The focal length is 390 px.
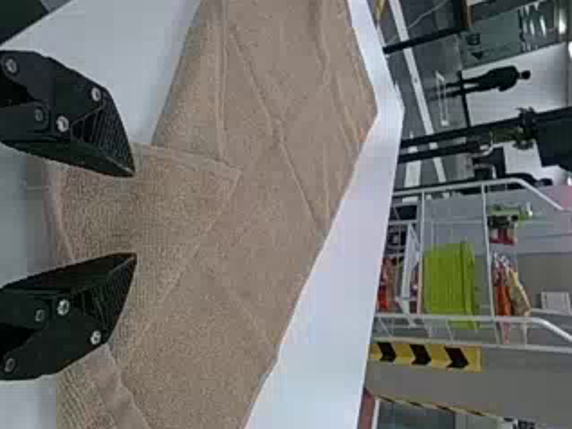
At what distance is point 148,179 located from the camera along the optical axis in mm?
286

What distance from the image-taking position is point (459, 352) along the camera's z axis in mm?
2122

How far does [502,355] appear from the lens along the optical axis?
205.7 centimetres

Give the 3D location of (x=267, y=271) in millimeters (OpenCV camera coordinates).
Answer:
(-19, 59, 411)

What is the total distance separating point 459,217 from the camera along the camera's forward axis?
2146mm

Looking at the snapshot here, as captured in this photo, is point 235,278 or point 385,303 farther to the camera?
point 385,303

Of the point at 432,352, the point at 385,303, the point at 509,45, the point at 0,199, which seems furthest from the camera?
the point at 509,45

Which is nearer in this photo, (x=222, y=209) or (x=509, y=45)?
(x=222, y=209)

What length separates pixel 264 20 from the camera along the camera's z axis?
1.527 ft

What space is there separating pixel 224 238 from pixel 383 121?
2.053 feet

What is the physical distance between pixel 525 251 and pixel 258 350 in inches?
95.79

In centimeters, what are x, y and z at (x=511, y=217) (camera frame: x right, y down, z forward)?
(104.7, 1.2, 185.4)

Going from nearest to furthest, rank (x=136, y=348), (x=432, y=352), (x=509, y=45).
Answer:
1. (x=136, y=348)
2. (x=432, y=352)
3. (x=509, y=45)

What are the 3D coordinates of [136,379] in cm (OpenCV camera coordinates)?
(-10.1, 11.1, 25.9)

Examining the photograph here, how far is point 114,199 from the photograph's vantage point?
26.0cm

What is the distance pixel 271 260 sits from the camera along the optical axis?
419 mm

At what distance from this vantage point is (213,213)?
0.337 meters

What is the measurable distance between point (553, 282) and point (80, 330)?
2549mm

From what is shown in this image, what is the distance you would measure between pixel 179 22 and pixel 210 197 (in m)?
0.160

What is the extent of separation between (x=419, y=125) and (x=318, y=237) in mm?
5551

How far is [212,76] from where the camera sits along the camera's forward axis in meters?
0.364

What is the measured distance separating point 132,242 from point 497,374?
7.770 feet

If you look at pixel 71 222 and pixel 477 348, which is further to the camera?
pixel 477 348
